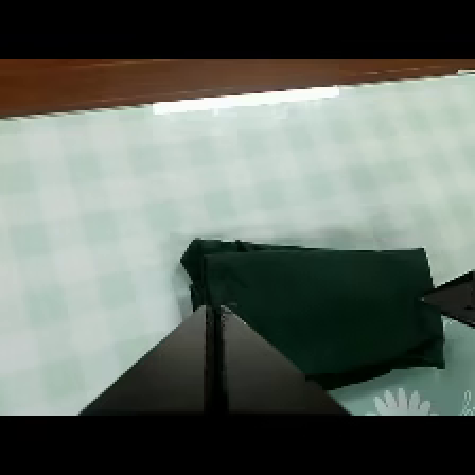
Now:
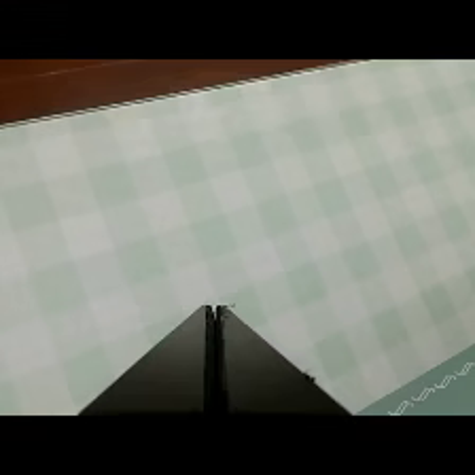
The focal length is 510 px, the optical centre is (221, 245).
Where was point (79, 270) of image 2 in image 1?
[120, 216]
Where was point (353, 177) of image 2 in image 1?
[342, 172]
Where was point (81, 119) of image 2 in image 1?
[131, 111]
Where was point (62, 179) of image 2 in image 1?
[113, 151]
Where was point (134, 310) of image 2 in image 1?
[158, 250]
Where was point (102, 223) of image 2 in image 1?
[140, 185]
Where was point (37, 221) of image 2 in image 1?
[93, 179]
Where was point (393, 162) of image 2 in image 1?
[377, 164]
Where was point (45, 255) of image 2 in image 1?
[97, 203]
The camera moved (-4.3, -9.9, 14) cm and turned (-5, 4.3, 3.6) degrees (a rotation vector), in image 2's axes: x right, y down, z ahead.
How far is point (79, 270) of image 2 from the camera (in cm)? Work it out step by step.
In image 1: (120, 216)
Lens distortion: small
Without the rotation = (120, 216) rotated by (5, -4.3, -3.6) degrees = (75, 178)
Parallax in y = 178 - 270 = -92 px
Pixels from centre = 178 - 245 = -67 px
Depth = (focal length × move down - pixels from centre × move ahead) / parallax = (510 × (-9.9) - (-67) × 14) / (-92) = (-5049 - (-938)) / (-92) = -4111 / (-92) = 44.7 cm
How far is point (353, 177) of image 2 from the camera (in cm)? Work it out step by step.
In image 1: (342, 172)
Lens distortion: small
Without the rotation = (342, 172) rotated by (5, -4.3, -3.6) degrees = (298, 121)
Parallax in y = 121 - 177 = -56 px
Pixels from centre = 121 - 245 = -124 px
Depth = (focal length × move down - pixels from centre × move ahead) / parallax = (510 × (-9.9) - (-124) × 14) / (-56) = (-5049 - (-1736)) / (-56) = -3313 / (-56) = 59.2 cm
